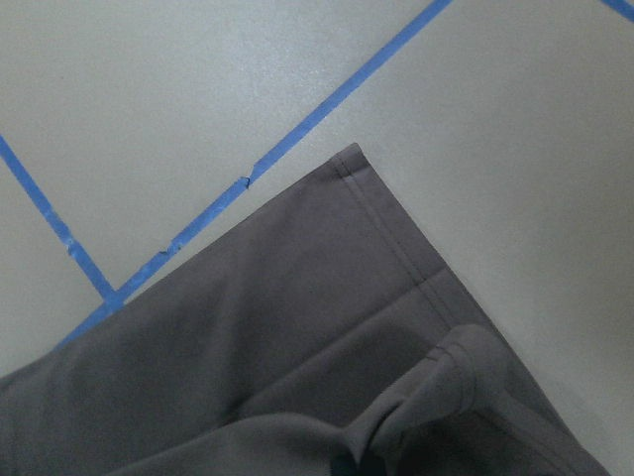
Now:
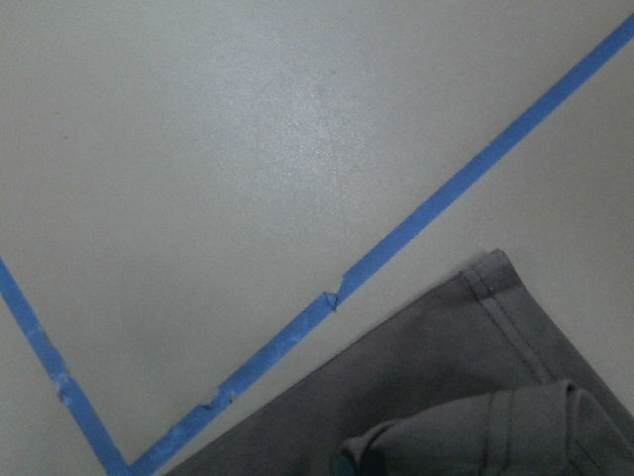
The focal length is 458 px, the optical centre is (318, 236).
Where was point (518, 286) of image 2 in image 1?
[367, 166]
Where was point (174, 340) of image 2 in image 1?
[142, 213]
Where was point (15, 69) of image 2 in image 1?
[20, 28]
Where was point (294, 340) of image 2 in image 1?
[221, 209]
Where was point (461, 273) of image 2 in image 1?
[330, 159]
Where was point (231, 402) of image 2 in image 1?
[180, 249]
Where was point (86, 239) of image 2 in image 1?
[80, 150]
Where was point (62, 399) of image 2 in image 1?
[71, 254]
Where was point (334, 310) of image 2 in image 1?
[247, 188]
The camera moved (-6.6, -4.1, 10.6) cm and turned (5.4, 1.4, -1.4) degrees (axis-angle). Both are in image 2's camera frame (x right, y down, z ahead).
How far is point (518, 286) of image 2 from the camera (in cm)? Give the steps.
Same point in image 1: (367, 166)
Lens distortion: small
Corrected for the turn = (367, 166) rotated by (-5.4, -1.4, 1.4) degrees = (356, 211)
Shift in x = 356 - 518 = -162 px
Pixels from centre = 356 - 318 = 38 px
Depth = (focal length * move right - pixels from centre * move ahead) / shift = (458 * (-6.6) - 38 * 10.6) / (-162) = (-3022.8 - 402.8) / (-162) = -3425.6 / (-162) = 21.1 cm
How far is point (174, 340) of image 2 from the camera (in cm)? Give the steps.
Same point in image 1: (142, 213)
Lens distortion: small
Corrected for the turn = (142, 213) rotated by (-5.4, -1.4, 1.4) degrees = (129, 252)
Shift in y = 252 - 340 = -88 px
Pixels from centre = 252 - 236 = 16 px
Depth = (focal length * move down - pixels from centre * move ahead) / shift = (458 * (-4.1) - 16 * 10.6) / (-88) = (-1877.8 - 169.6) / (-88) = -2047.4 / (-88) = 23.3 cm
